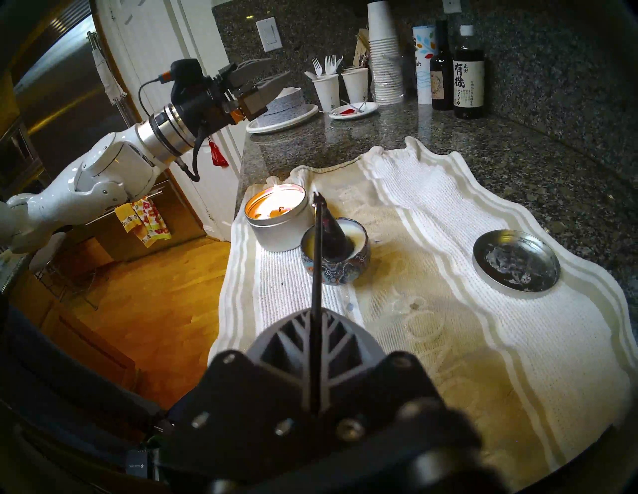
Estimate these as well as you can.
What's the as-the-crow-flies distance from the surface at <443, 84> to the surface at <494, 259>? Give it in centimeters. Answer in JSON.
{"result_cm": 54.0}
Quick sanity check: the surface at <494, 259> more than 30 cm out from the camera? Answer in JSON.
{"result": false}
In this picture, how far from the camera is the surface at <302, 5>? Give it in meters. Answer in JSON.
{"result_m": 0.719}
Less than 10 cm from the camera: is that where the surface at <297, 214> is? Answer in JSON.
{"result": false}
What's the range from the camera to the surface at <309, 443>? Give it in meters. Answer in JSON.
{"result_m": 0.047}
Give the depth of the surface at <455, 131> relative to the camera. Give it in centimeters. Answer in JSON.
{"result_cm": 46.7}
